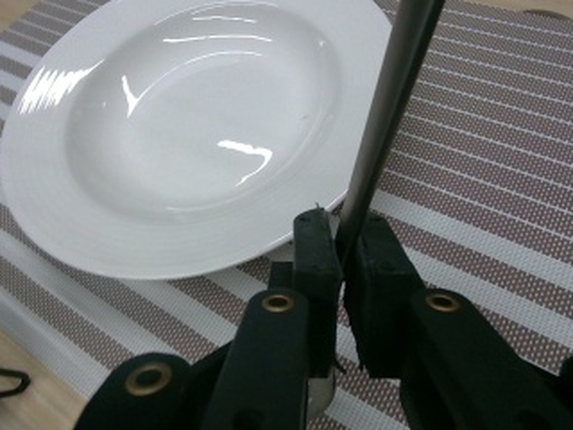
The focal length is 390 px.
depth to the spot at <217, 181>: 20.4cm
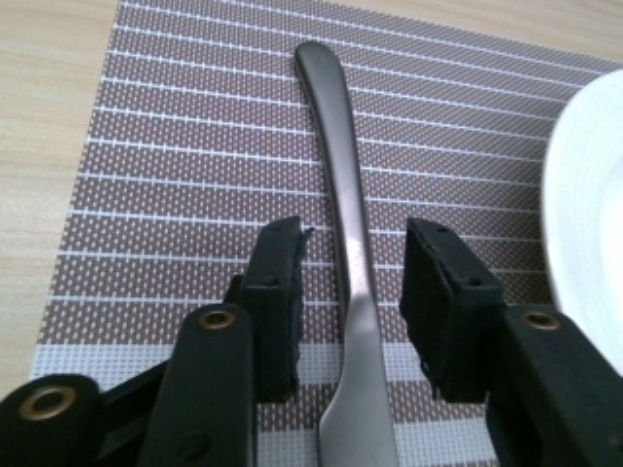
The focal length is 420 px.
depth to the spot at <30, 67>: 13.8cm
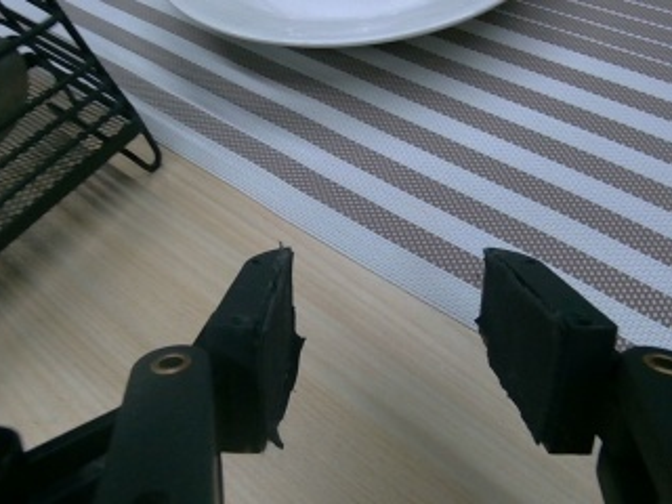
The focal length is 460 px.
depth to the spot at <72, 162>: 20.4cm
